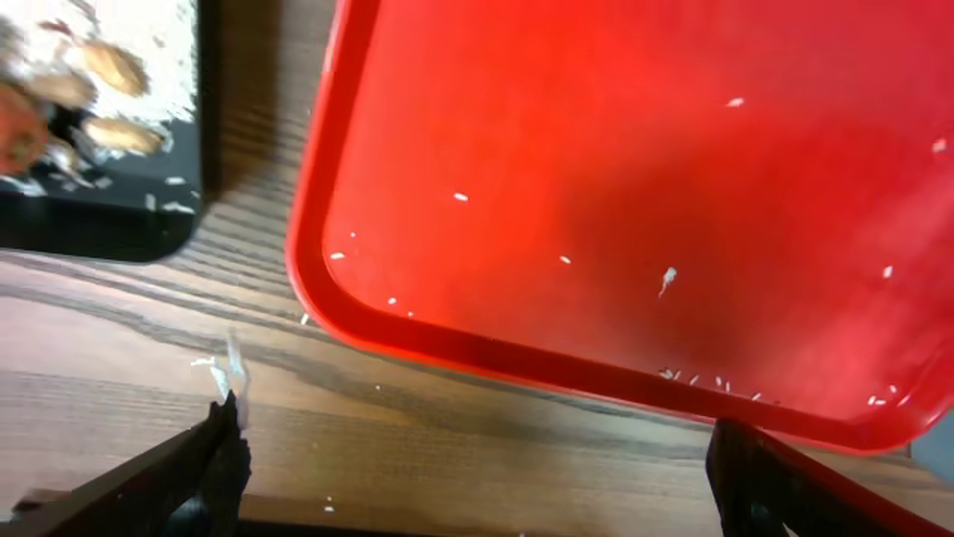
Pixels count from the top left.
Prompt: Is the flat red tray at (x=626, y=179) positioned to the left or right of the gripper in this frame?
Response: right

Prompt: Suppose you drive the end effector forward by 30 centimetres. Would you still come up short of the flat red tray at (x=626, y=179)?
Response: Nope

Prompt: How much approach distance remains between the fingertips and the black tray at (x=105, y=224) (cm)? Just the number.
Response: 11.9

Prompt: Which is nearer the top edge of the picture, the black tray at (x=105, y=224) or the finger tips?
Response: The black tray at (x=105, y=224)

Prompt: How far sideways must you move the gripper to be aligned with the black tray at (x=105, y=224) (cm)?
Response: 15.7 left

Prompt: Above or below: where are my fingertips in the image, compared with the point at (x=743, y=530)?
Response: Above

